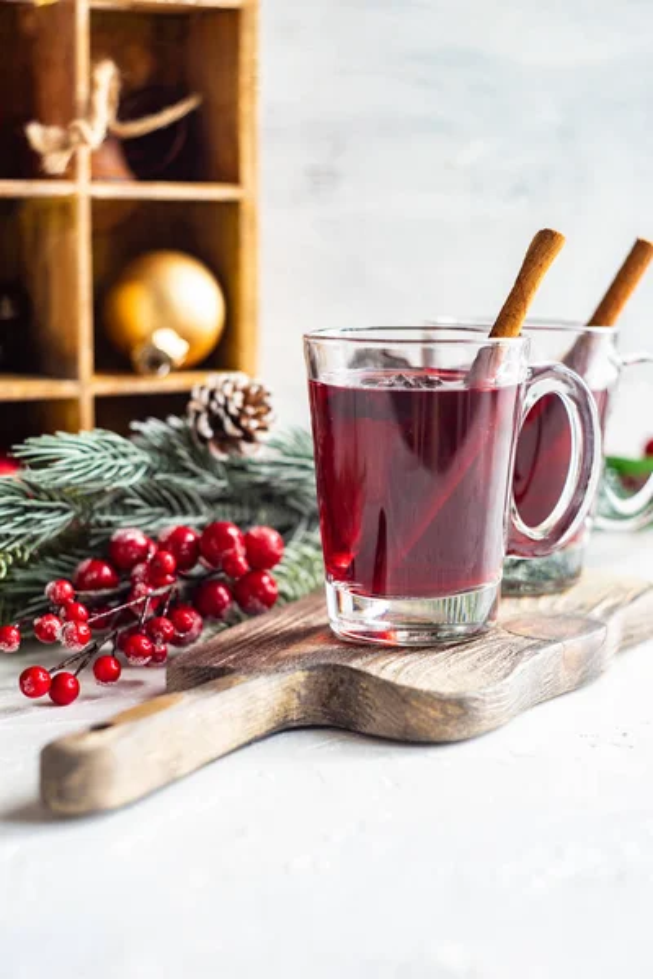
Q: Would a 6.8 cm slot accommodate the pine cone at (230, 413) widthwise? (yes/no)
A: Yes
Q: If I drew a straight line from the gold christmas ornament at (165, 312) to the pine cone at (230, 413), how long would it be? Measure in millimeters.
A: 175
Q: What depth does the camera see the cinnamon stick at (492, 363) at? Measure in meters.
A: 0.599
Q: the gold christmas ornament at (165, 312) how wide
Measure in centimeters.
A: 6.0
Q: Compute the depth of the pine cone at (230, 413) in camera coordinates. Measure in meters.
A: 0.707
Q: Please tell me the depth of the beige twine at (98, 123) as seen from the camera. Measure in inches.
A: 32.5
